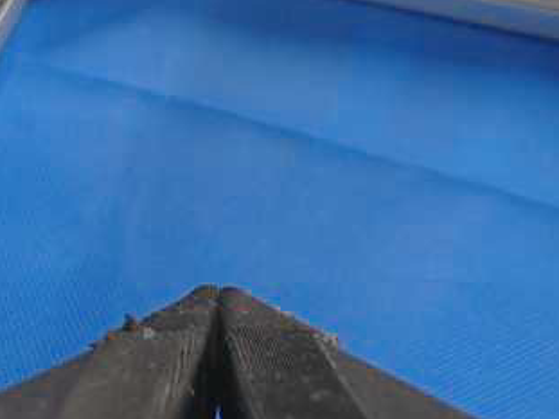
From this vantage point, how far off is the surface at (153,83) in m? 0.329
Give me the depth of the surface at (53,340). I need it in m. 0.267
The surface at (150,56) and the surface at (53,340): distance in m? 0.105
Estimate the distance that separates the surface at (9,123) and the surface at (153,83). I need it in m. 0.043
